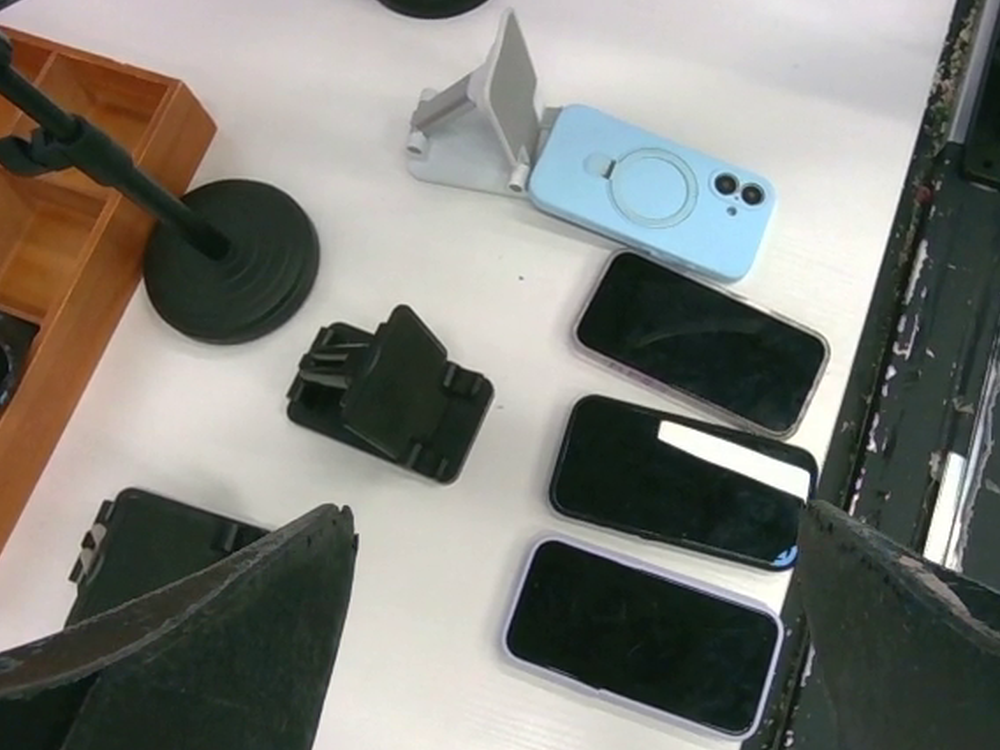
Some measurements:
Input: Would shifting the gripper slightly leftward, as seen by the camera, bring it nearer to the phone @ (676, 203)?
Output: no
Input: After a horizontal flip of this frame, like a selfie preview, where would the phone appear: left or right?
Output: left
